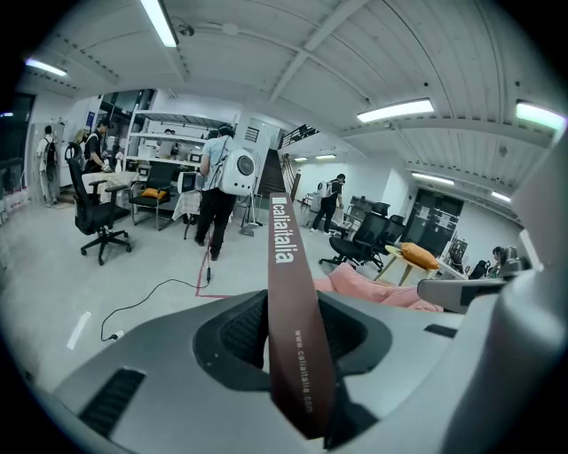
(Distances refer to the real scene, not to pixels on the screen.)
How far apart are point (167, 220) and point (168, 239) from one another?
62.8cm

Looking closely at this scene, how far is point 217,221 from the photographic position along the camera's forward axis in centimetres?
143.5

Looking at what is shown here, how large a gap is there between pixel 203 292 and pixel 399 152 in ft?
15.957

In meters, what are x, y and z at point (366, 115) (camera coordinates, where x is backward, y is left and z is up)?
(-1.518, -1.248, 1.719)

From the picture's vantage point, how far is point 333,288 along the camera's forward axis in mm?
829

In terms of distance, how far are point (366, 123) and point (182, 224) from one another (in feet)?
13.673

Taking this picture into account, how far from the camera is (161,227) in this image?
159.8 centimetres

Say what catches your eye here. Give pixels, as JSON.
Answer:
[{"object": "book", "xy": [287, 265]}]

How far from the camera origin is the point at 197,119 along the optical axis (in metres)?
1.745

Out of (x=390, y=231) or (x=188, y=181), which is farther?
(x=390, y=231)

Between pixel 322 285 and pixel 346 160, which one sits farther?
pixel 346 160

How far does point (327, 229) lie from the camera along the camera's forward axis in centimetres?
357.8

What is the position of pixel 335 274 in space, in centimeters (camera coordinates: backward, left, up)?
(-89.0, -34.9, -33.7)

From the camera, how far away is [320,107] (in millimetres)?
2267

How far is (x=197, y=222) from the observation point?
2.146 m

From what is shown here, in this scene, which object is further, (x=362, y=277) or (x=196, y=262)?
(x=196, y=262)

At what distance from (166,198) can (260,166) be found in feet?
11.632

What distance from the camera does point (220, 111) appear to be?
364.7cm
